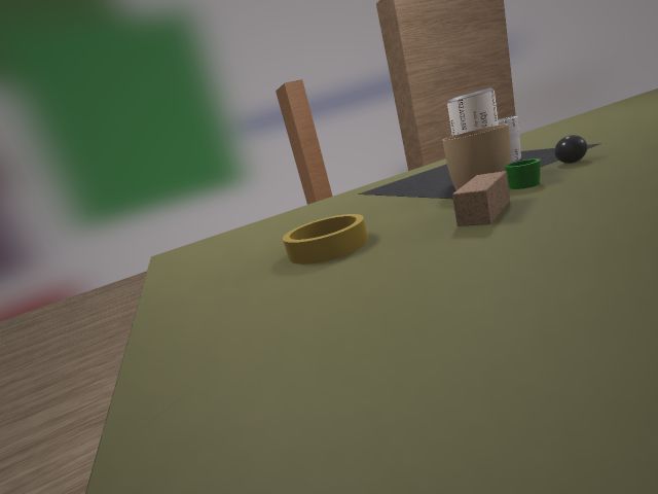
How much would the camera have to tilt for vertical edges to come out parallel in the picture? 16 degrees
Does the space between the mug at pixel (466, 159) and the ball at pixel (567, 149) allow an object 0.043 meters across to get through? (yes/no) yes
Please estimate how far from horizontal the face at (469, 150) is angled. 89 degrees
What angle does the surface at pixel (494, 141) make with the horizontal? 89 degrees
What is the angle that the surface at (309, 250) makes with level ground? 90 degrees
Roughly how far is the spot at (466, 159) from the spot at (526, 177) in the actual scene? 0.074 meters
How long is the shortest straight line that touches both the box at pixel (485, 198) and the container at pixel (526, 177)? 0.047 meters
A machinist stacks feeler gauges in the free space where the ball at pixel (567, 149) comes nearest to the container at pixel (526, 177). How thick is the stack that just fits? 0.073 meters
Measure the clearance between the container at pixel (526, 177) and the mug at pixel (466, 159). 0.007 meters
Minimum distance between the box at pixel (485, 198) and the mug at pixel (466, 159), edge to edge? 0.059 meters
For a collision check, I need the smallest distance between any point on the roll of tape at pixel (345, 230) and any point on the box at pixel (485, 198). 0.091 meters
